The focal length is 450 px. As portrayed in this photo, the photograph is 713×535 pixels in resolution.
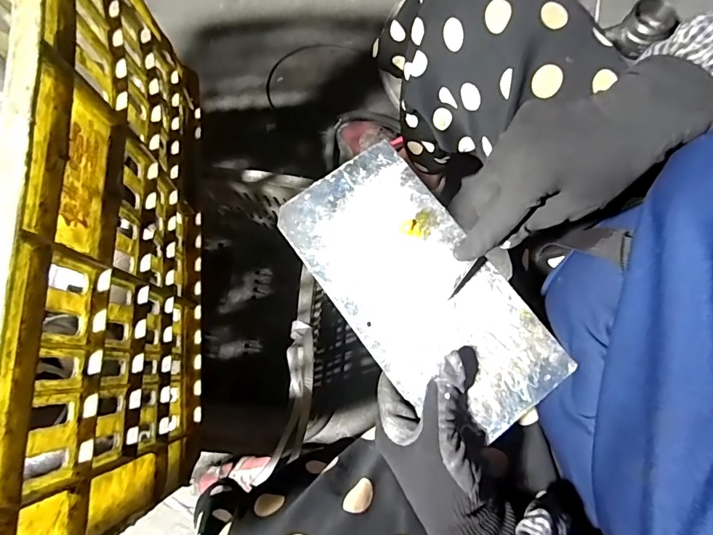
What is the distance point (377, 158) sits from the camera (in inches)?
14.97

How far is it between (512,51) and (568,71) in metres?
0.052

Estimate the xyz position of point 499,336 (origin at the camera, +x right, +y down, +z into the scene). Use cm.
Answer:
(10.9, 5.3, 34.0)

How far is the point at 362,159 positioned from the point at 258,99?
0.581 m

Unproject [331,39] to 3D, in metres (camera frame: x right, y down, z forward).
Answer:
(-0.051, -0.462, 0.910)

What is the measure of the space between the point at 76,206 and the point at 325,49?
2.437 ft

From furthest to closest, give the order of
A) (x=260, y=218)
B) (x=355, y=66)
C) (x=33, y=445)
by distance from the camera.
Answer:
1. (x=355, y=66)
2. (x=260, y=218)
3. (x=33, y=445)

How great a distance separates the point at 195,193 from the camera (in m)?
0.601

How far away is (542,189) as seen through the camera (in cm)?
27.8

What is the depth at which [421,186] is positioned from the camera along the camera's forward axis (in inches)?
14.72

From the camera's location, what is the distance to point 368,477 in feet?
1.132

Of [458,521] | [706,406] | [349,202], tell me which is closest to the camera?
[706,406]

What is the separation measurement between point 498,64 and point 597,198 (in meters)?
0.192

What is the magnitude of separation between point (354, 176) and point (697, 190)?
0.765 feet

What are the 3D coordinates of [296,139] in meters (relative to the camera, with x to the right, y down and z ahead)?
(-0.115, -0.247, 0.872)

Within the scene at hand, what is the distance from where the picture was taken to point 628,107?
267 millimetres

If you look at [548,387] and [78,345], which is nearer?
[78,345]

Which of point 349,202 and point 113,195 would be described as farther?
point 349,202

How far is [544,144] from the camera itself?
0.884 ft

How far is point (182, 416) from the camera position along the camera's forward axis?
1.546 feet

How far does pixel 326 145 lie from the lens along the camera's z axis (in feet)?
2.744

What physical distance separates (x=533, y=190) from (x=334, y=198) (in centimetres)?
15.8

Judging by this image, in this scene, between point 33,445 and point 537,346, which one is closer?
point 33,445
